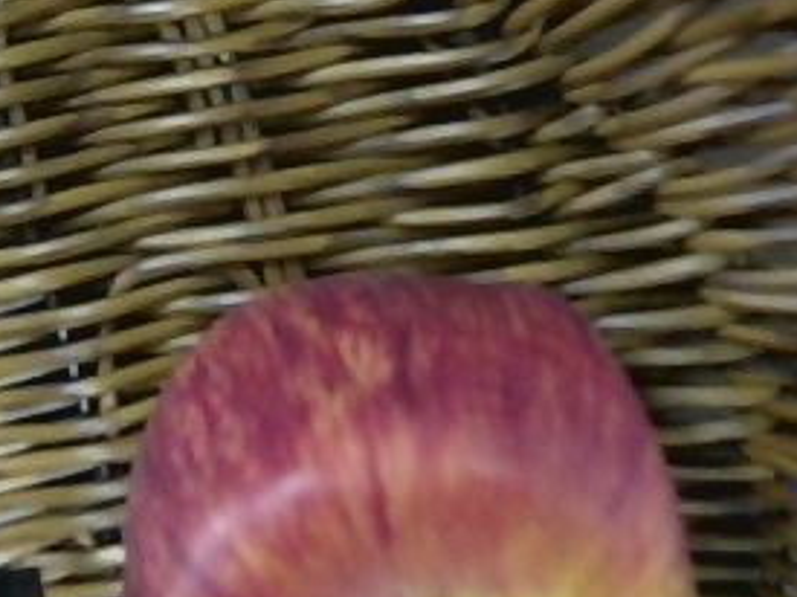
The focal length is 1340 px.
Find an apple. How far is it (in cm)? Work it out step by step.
Position in the image: (410, 586)
Endpoints: (126, 568), (691, 568)
Apparent size = 691 − 126 = 565 px
Physical size ≈ 5.1 cm
Distance = focal length × physical size / apparent size = 1340 × 5.1 / 565 = 12.1 cm
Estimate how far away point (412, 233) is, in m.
0.167
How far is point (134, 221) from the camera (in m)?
0.167
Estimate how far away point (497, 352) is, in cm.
12.4
